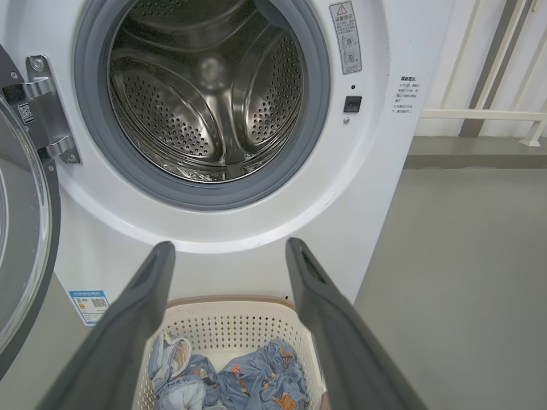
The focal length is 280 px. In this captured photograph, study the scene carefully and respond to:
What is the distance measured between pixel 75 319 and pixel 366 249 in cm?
62.0

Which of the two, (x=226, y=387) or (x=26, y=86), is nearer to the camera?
(x=26, y=86)

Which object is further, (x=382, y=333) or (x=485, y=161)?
(x=485, y=161)

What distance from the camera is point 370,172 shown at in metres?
0.439

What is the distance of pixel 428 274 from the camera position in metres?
0.782

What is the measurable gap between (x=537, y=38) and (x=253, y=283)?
1.628 meters

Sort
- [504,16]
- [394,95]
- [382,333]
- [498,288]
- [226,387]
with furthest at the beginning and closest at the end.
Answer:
[504,16]
[498,288]
[382,333]
[226,387]
[394,95]

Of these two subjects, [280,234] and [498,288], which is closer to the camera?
[280,234]

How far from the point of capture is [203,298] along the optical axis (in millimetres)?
498

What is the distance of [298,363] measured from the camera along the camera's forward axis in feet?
1.614

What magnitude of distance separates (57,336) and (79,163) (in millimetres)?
409

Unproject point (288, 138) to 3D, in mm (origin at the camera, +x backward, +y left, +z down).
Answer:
(-428, -22, -100)

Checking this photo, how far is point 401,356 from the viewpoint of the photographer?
57.3 cm

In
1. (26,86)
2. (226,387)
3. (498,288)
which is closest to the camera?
(26,86)

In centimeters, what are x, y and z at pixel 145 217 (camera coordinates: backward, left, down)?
(-43.8, 20.8, 2.1)

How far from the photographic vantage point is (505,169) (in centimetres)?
137.2

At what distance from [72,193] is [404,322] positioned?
27.25 inches

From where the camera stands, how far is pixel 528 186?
1242 mm

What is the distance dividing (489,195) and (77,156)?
136.4cm

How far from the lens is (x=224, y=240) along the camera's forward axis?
0.489m

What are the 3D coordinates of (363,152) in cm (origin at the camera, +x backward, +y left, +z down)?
(-42.3, -12.8, -7.6)

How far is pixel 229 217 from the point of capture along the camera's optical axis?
0.468 metres

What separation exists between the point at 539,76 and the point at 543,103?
14.6 centimetres
